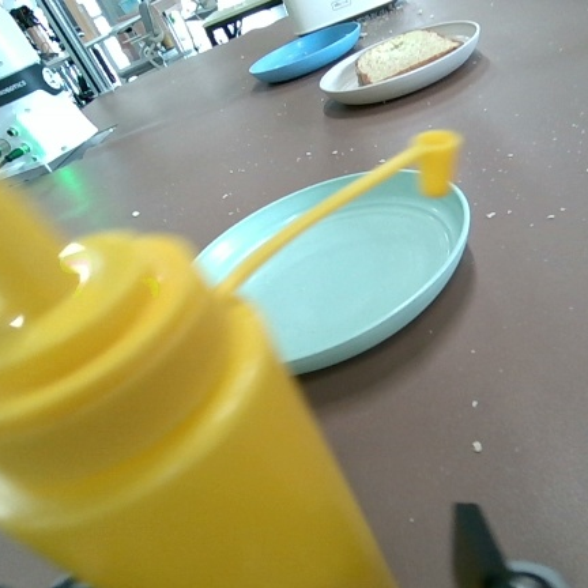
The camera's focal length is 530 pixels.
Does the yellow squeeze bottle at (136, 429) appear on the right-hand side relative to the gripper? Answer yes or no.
No
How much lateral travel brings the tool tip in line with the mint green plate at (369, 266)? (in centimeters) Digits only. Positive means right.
1.7
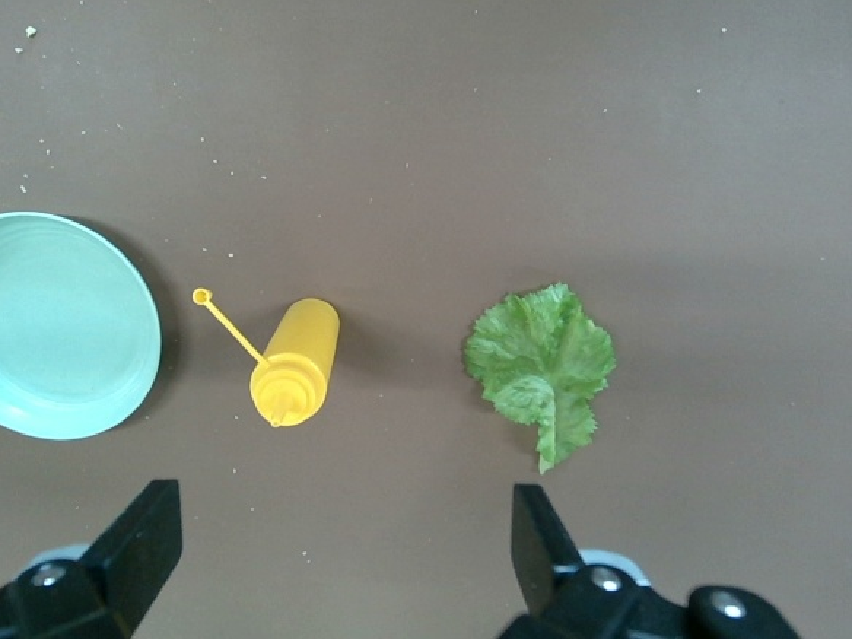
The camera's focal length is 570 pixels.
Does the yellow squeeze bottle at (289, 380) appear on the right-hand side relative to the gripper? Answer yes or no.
No
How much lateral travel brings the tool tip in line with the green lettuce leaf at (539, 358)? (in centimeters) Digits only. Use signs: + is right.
14.2
